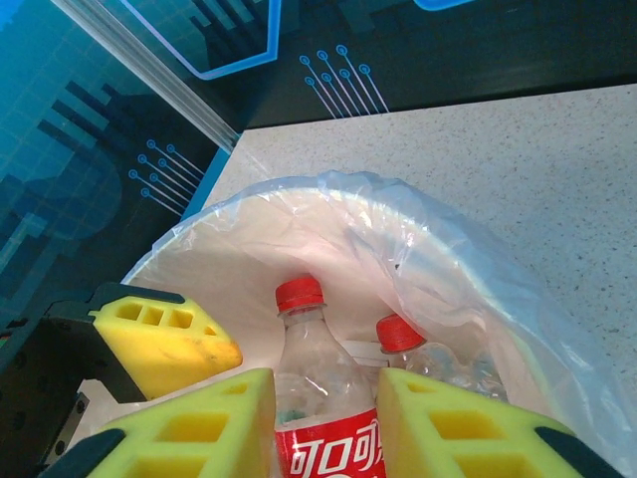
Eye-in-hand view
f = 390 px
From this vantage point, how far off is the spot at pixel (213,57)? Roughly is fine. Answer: 69 centimeters
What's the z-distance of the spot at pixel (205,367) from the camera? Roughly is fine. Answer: 18 centimeters
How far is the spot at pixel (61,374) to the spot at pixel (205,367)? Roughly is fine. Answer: 6 centimeters
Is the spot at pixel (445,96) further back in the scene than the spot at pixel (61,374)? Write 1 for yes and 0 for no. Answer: 1
